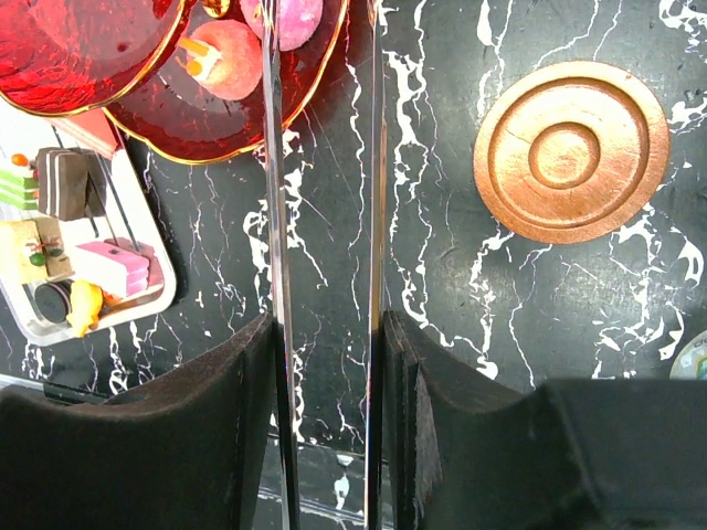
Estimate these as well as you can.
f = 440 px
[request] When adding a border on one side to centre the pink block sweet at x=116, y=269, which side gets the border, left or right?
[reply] left
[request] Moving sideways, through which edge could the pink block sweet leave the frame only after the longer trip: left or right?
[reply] right
